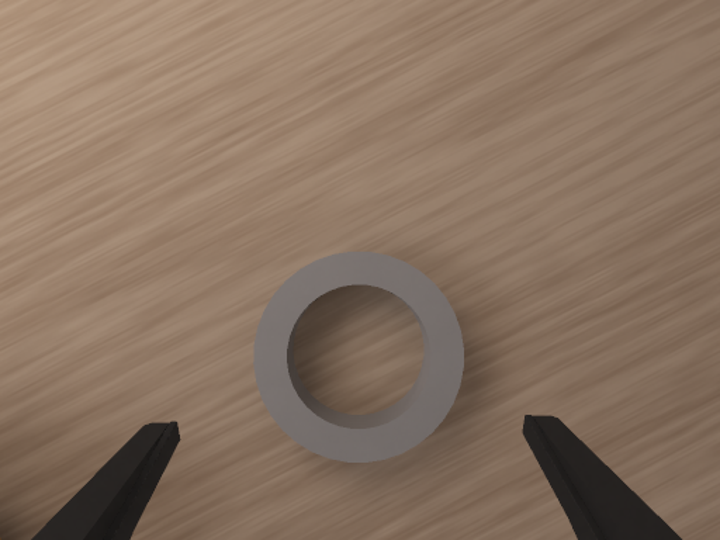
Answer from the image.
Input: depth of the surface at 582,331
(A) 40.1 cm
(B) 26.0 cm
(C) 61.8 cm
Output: B
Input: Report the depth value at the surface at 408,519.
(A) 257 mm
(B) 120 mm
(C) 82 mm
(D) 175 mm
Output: A
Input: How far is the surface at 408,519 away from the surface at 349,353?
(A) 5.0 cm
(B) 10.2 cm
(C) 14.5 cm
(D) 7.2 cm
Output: B
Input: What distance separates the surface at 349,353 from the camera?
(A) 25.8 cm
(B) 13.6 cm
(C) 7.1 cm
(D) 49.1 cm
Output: A
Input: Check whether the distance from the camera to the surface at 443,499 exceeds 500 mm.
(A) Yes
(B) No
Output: B
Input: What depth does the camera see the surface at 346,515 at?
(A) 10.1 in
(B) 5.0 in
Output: A
